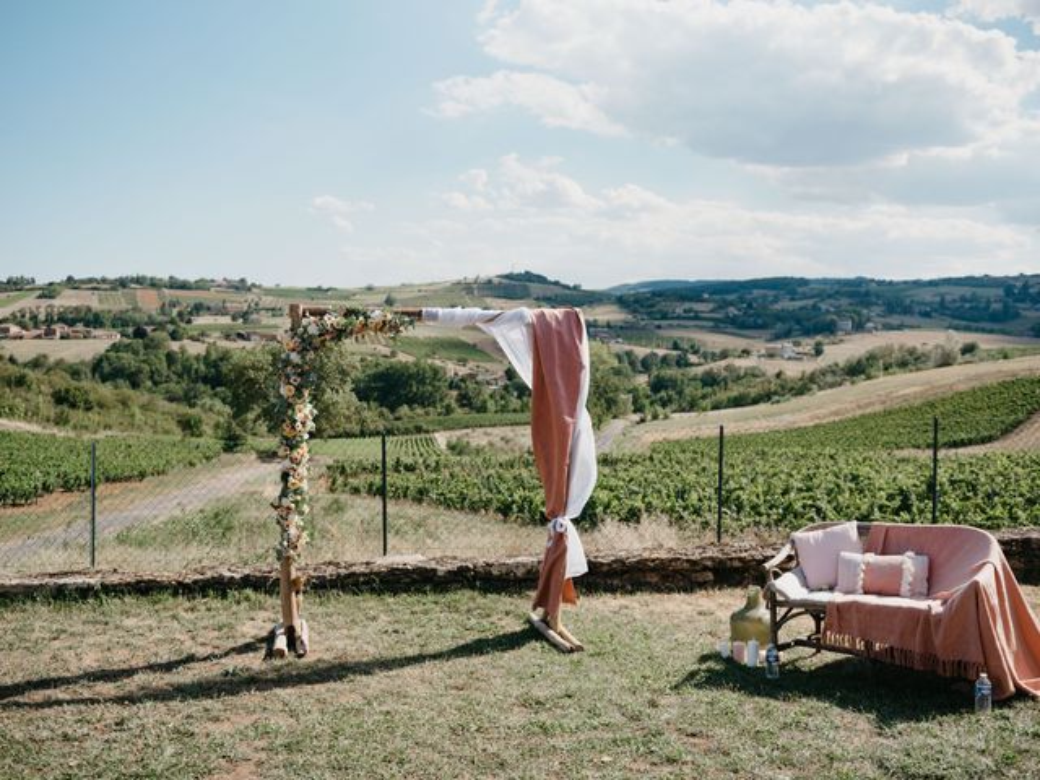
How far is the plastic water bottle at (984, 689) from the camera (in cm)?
533.6
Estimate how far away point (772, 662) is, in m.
6.11
